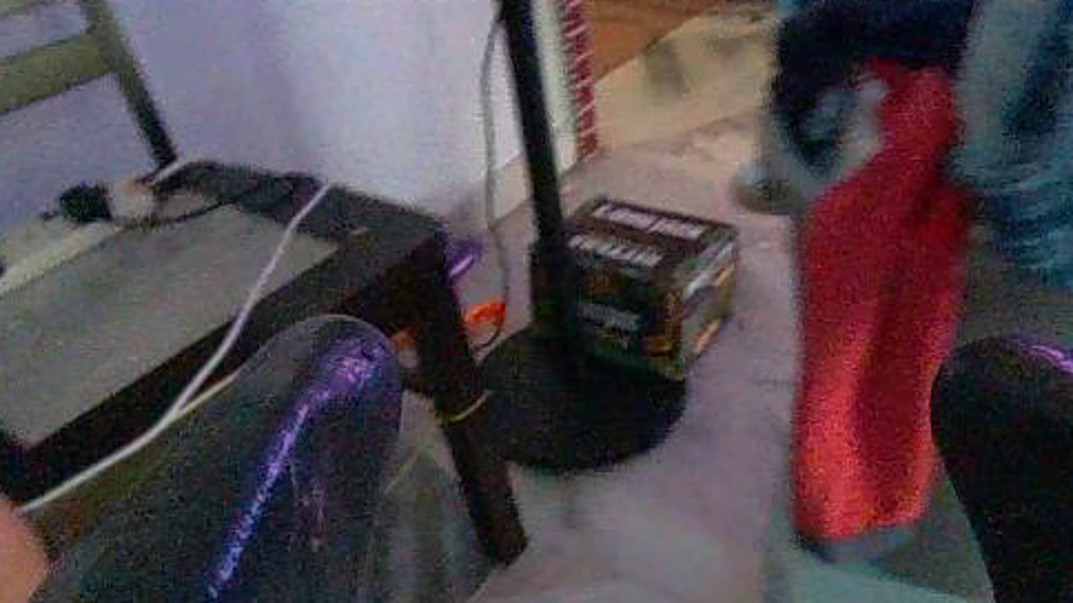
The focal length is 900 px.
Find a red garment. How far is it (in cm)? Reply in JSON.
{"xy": [885, 233], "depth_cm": 41.1}
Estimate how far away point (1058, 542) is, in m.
0.078
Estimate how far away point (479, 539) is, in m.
0.994
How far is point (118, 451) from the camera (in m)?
0.585
